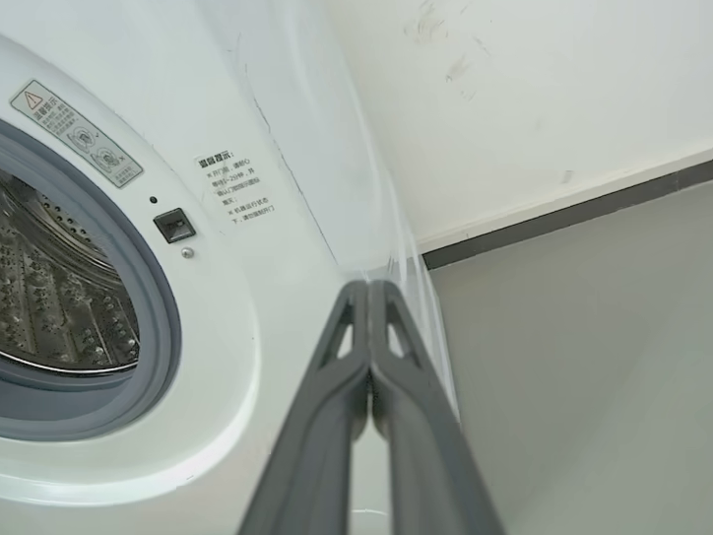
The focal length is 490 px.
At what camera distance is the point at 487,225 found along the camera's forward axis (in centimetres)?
100.1

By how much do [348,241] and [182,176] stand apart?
0.458ft

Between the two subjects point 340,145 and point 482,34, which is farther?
point 482,34

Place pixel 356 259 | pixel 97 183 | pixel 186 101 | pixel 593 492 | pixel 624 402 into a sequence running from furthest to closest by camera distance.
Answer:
pixel 624 402 → pixel 593 492 → pixel 356 259 → pixel 97 183 → pixel 186 101

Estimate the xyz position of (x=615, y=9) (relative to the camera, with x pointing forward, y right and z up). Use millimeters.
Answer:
(793, 433, 432)

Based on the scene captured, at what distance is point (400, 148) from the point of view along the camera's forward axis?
3.094 ft

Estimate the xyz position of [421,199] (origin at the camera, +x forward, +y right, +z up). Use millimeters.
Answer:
(994, 132, 140)

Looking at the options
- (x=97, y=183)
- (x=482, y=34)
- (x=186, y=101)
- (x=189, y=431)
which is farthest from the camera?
(x=482, y=34)

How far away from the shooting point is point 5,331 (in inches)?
26.34

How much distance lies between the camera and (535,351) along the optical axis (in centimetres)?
76.7

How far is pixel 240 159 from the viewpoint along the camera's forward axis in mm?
301

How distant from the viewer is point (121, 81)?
277mm

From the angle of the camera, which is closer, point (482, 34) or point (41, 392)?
point (41, 392)

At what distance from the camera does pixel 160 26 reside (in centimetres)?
26.1

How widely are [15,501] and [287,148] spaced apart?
20.03 inches

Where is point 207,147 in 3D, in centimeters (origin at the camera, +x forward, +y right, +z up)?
(29.7, -9.1, 7.4)

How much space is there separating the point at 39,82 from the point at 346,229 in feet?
0.754

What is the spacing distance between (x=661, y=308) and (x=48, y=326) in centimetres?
93.1

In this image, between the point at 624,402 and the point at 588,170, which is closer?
the point at 624,402

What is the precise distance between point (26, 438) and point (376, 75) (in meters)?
0.748

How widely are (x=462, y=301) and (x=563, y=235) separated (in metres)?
0.251

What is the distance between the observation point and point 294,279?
13.74 inches

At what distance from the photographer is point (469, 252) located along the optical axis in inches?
41.01
